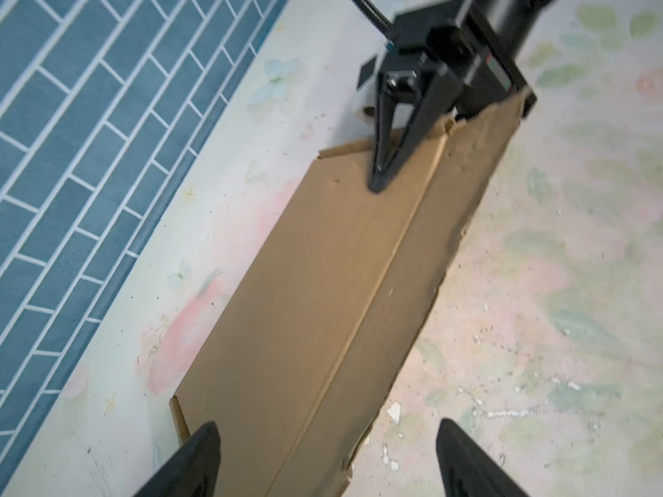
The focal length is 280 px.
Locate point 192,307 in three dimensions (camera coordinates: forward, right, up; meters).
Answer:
(0.398, -0.204, -0.081)

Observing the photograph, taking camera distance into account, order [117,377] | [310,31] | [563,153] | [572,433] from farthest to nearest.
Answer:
[310,31], [117,377], [563,153], [572,433]

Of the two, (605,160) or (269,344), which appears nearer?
(269,344)

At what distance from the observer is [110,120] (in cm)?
43.9

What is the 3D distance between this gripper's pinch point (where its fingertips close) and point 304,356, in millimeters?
95

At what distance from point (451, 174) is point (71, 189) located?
522mm

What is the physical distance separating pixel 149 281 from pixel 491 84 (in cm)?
50.3

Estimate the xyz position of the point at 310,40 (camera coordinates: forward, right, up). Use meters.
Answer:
(0.553, -0.041, 0.361)

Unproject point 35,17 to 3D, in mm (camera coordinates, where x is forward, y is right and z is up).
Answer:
(357, -362, 264)

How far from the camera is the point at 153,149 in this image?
0.501 metres

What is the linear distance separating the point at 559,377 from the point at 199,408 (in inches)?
12.26

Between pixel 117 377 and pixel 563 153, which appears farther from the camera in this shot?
pixel 117 377

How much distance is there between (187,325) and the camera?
1.272 feet

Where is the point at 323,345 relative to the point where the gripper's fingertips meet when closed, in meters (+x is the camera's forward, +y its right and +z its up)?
(0.087, -0.003, -0.001)

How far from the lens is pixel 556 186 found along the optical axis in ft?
0.963

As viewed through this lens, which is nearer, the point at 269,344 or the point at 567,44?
the point at 269,344

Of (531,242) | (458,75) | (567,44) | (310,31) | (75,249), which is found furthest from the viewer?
(310,31)

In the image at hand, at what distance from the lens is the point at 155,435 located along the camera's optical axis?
0.337m

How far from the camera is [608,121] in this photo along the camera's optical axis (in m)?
0.303

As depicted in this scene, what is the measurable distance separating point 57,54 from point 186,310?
0.354 metres

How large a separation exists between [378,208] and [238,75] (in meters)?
0.564

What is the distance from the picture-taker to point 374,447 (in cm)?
25.2

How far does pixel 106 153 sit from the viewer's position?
44.2cm

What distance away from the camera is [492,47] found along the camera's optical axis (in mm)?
175

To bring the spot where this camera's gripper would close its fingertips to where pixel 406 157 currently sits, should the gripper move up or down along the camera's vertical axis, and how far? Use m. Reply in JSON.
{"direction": "up", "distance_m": 0.116}

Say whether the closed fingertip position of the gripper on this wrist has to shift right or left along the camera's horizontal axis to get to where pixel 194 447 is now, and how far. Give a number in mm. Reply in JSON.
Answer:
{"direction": "left", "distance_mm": 36}

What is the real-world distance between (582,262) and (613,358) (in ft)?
0.258
